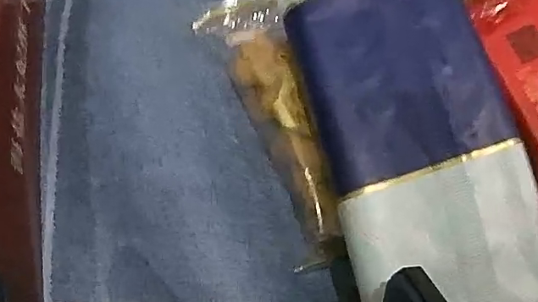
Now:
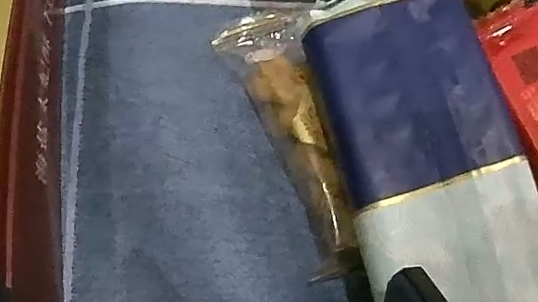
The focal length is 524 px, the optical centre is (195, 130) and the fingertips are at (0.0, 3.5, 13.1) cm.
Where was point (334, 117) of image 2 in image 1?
[316, 98]
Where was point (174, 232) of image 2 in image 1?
[153, 220]
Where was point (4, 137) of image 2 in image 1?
out of view
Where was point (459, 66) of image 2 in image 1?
[448, 45]
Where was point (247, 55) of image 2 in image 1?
[228, 37]
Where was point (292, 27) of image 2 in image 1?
[275, 7]
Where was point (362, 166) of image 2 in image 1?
[345, 149]
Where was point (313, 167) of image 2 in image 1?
[295, 152]
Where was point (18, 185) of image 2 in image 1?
out of view
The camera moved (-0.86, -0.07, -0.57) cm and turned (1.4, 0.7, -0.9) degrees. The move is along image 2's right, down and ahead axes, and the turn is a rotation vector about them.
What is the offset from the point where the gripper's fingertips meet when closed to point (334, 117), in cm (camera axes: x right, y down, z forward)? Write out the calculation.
In image 1: (316, 98)
Lens distortion: small
Without the rotation = (316, 98) rotated by (-1.4, -0.7, 0.9) degrees = (310, 113)
Disparity in x = 310 - 334 = -24 px
Pixels from centre = 310 - 195 = 115 px
Depth = (focal length * move right - pixels from centre * move ahead) / disparity = (524 * (-0.86) - 115 * (-0.57)) / (-24) = (-450.64 - (-65.55)) / (-24) = -385.09 / (-24) = 16.0 cm
Right of the camera = (x - centre x) * depth / focal length = (334 - 195) * 16.0 / 524 = 4.2 cm
Down from the camera = (y - centre y) * depth / focal length = (117 - 130) * 16.0 / 524 = -0.4 cm
From the fingertips = (right, down, depth) - fingertips = (4.2, -0.4, 16.0) - (0.0, 3.5, 13.1) = (4.2, -3.9, 2.9) cm
Between the fingers? no
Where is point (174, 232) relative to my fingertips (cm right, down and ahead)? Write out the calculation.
In image 1: (153, 220)
Lens distortion: small
Without the rotation = (153, 220) rotated by (-1.4, -0.7, 0.9) degrees = (145, 233)
Disparity in x = 145 - 174 = -29 px
Pixels from centre = 145 - 195 = -50 px
Depth = (focal length * move right - pixels from centre * move ahead) / disparity = (524 * (-0.86) - (-50) * (-0.57)) / (-29) = (-450.64 - 28.5) / (-29) = -479.14 / (-29) = 16.5 cm
Right of the camera = (x - centre x) * depth / focal length = (174 - 195) * 16.5 / 524 = -0.7 cm
Down from the camera = (y - centre y) * depth / focal length = (232 - 130) * 16.5 / 524 = 3.2 cm
From the fingertips = (right, down, depth) - fingertips = (-0.7, 3.2, 16.5) - (0.0, 3.5, 13.1) = (-0.7, -0.3, 3.4) cm
Between the fingers? no
